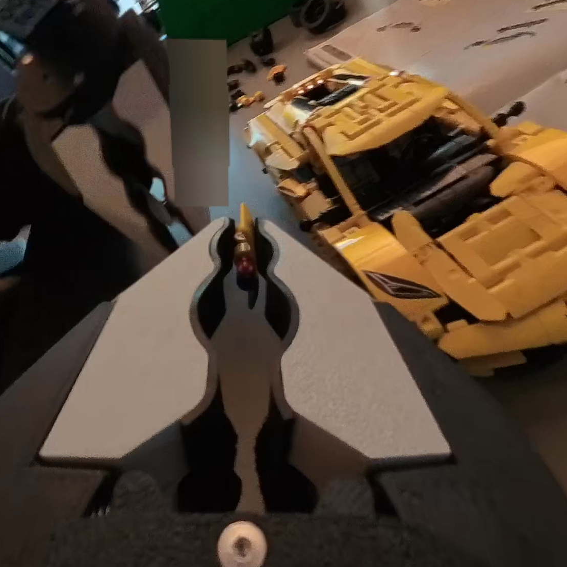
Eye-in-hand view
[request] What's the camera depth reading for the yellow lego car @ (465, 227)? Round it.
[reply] 19 cm.
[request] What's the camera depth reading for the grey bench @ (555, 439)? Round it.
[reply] 17 cm.
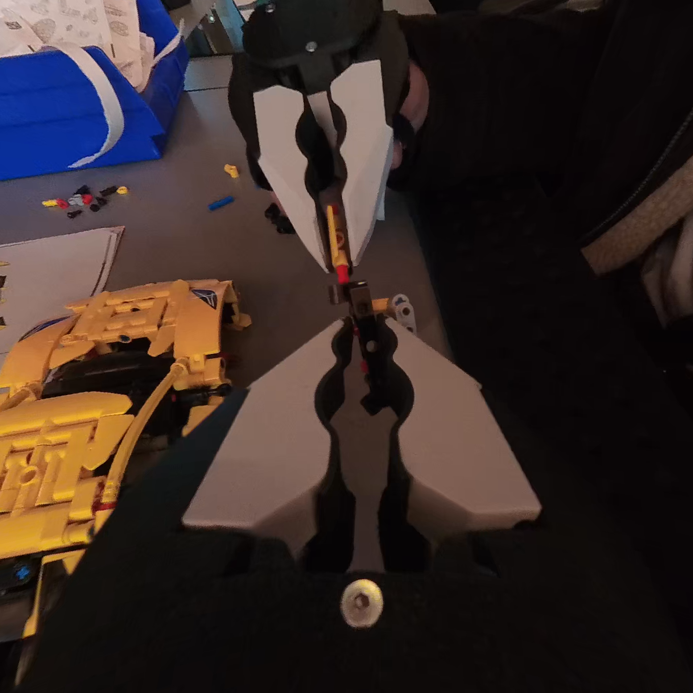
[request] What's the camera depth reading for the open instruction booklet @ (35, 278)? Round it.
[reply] 32 cm.
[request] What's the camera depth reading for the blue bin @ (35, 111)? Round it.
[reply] 36 cm.
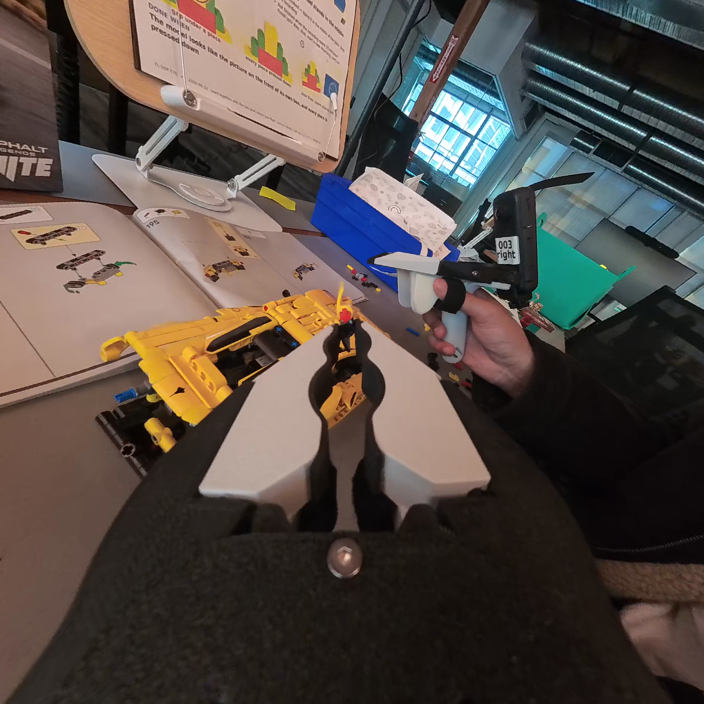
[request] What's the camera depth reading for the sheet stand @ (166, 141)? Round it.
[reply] 35 cm.
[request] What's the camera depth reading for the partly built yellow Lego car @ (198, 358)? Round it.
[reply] 16 cm.
